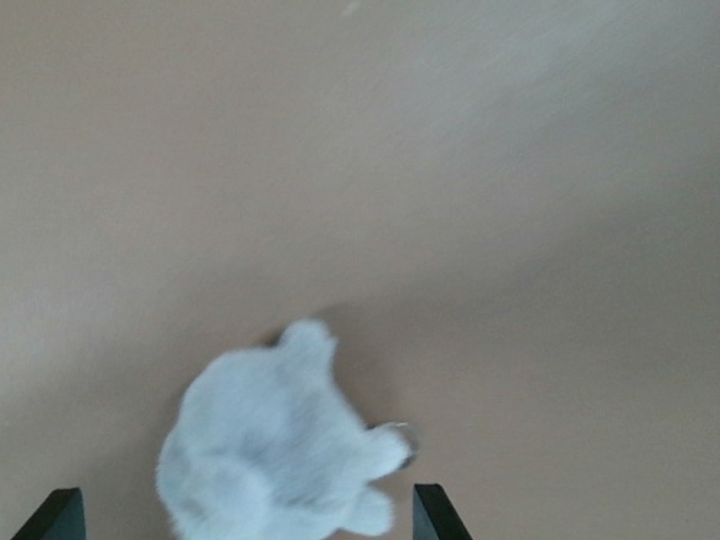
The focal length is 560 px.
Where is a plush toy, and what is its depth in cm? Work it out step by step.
Pixel: (269, 464)
Endpoints: (165, 505), (359, 419)
Apparent span = sqrt((359 - 165)^2 + (505 - 419)^2) = 212 px
Real span: about 9.8 cm
Distance from the camera = focal length * real span / apparent span = 560 * 9.8 / 212 = 25.9 cm
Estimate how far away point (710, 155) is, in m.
0.254
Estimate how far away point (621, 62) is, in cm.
25.3
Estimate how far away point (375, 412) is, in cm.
27.5
